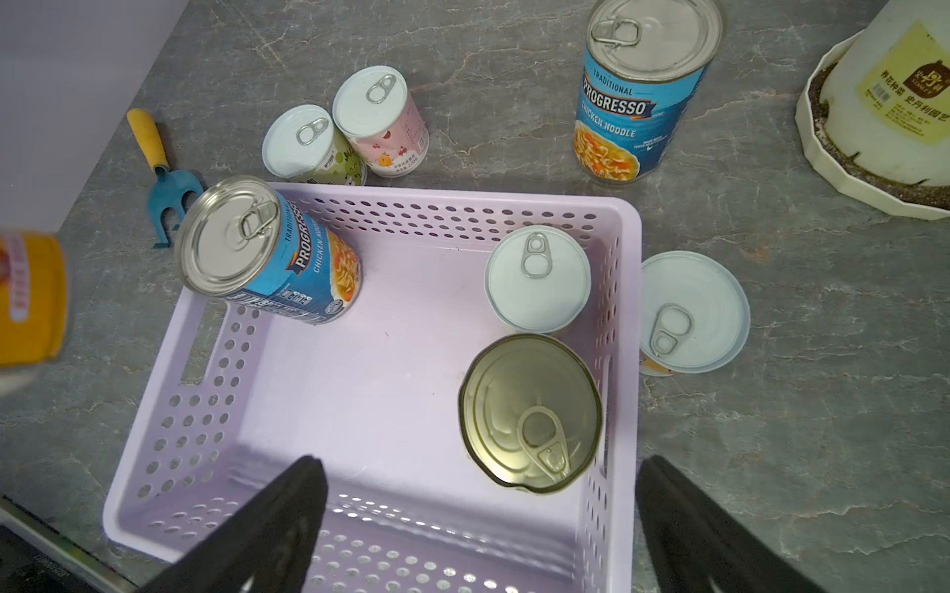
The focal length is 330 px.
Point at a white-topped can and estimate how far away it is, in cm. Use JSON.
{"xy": [539, 266], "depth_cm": 23.6}
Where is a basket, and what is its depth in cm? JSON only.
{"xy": [344, 392], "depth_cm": 30.3}
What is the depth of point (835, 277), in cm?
25.8
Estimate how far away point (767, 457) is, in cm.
23.7
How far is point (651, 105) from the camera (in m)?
0.223
